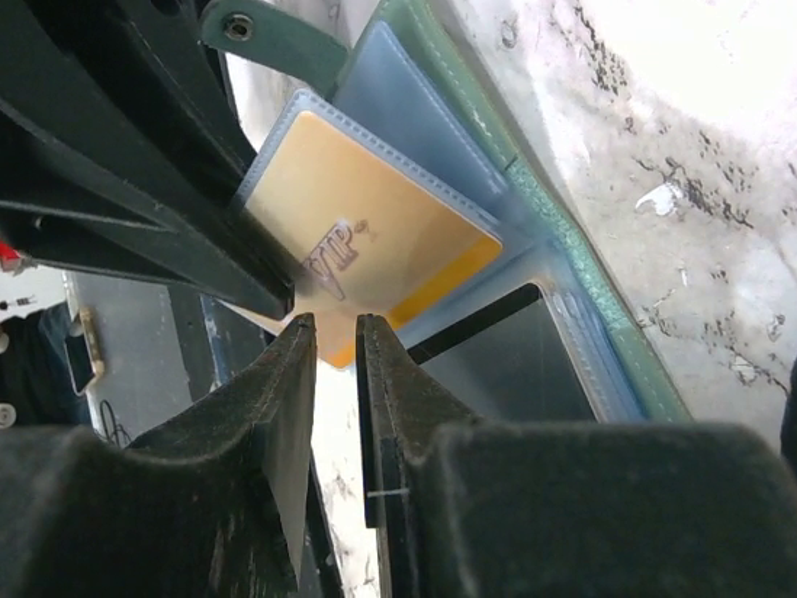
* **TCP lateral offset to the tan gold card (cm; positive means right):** +1
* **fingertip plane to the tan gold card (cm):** 1
